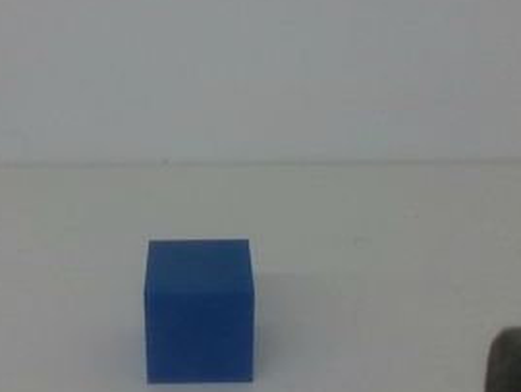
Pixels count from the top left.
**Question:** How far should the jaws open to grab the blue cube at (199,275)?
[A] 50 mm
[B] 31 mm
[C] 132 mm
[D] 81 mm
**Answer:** [A] 50 mm

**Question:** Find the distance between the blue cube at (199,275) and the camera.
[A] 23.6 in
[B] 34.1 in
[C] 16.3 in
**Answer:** [C] 16.3 in

